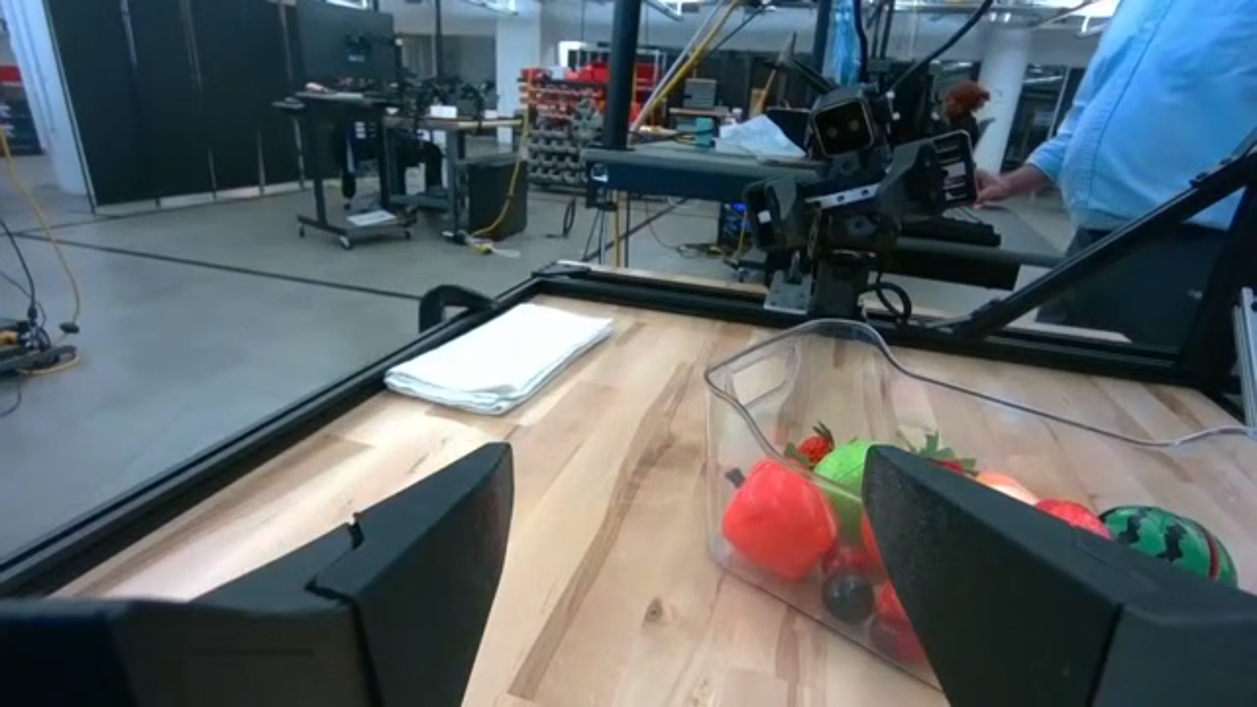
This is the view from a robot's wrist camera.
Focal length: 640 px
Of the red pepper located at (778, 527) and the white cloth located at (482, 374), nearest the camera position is the red pepper.
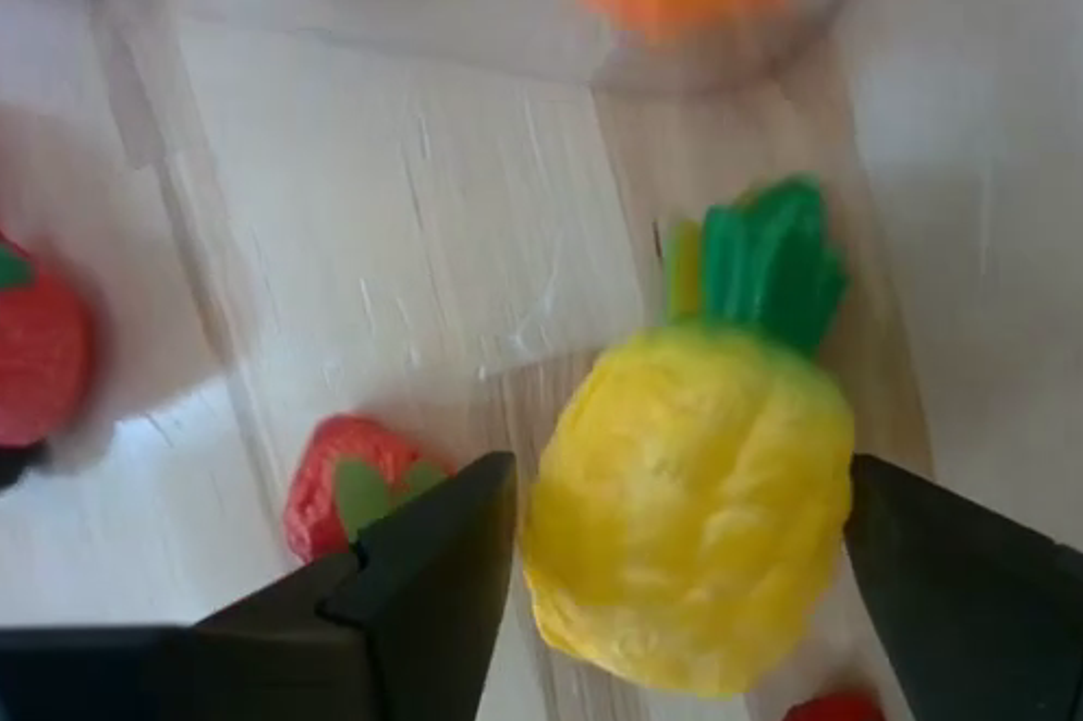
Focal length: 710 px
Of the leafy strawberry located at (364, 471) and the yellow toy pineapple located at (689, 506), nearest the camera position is the yellow toy pineapple.
